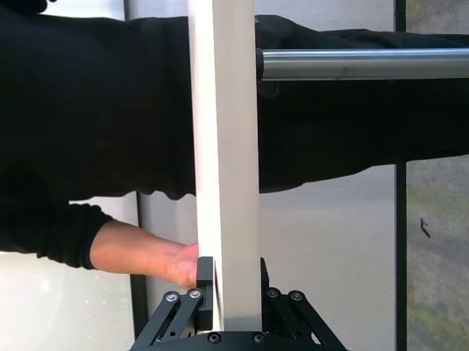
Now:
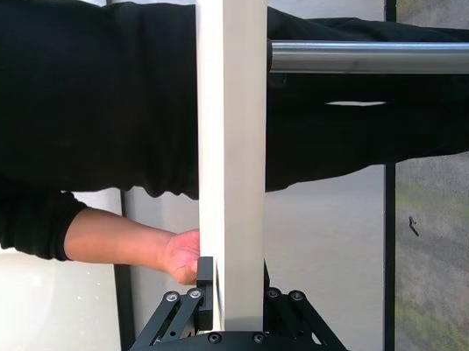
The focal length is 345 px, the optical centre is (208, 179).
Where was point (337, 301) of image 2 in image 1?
[348, 303]
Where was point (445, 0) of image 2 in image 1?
[455, 5]
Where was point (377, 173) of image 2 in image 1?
[388, 176]
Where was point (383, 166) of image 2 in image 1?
[394, 169]
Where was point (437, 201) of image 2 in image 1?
[448, 203]
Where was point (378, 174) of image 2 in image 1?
[389, 177]
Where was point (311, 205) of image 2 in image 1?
[323, 207]
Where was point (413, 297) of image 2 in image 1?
[425, 298]
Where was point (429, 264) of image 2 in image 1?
[441, 265]
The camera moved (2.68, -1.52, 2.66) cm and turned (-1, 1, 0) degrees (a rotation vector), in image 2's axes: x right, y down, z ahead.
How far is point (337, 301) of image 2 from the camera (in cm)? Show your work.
Match in image 1: (348, 303)
Lens distortion: small
With the camera's turn undone = (348, 303) rotated by (1, -1, 0) degrees = (340, 295)
Disparity in y = 295 − 301 = -6 px, too small to triangulate
Depth by eye ≈ 134.1 cm
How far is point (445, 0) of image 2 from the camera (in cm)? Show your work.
Match in image 1: (455, 5)
Lens distortion: small
With the camera's turn undone = (455, 5) rotated by (1, -1, 0) degrees = (448, 0)
Disparity in x = 448 − 445 = 3 px, too small to triangulate
Depth by eye ≈ 100.5 cm
